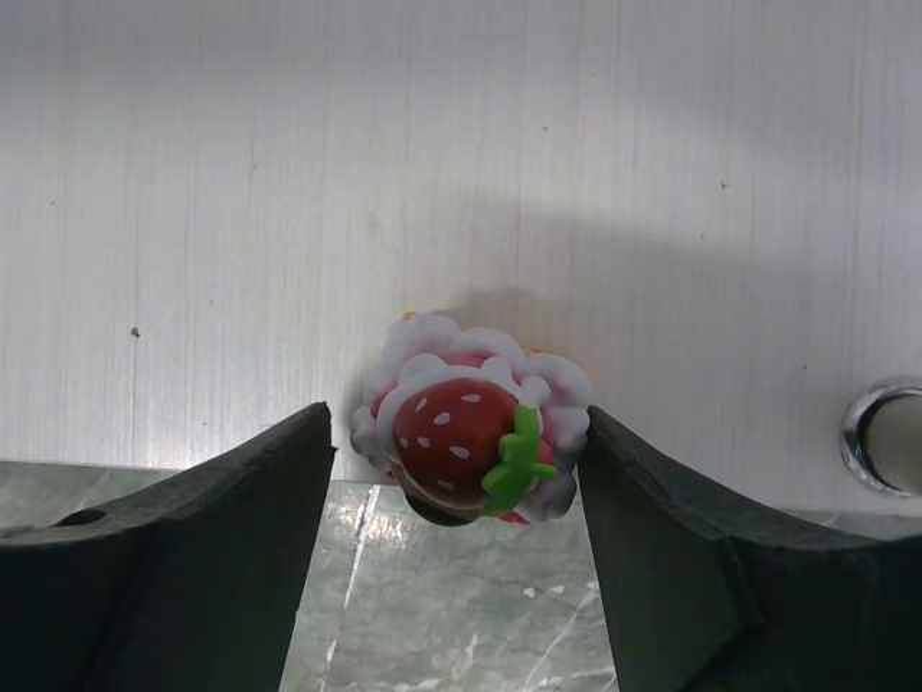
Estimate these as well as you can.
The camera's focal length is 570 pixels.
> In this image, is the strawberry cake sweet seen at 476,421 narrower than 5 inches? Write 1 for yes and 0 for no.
1
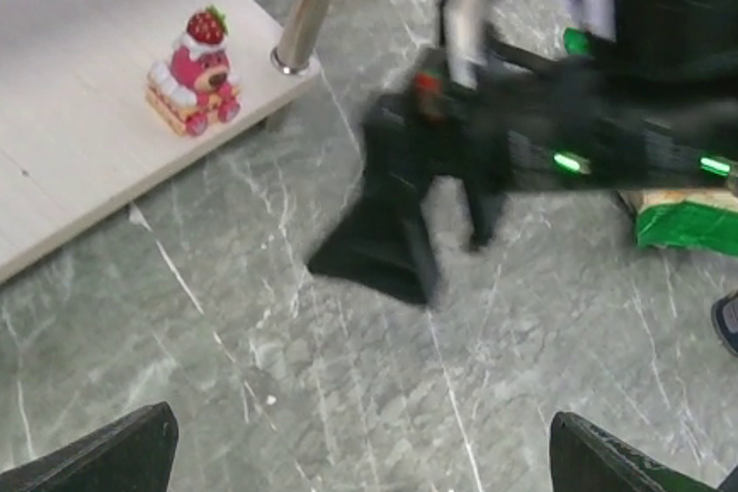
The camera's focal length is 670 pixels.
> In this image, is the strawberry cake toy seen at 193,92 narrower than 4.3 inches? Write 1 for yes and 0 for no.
1
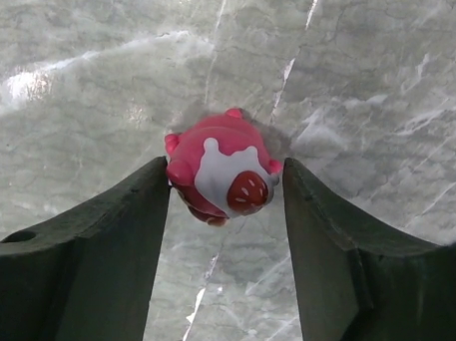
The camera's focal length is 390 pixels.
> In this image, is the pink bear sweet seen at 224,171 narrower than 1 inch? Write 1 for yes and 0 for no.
0
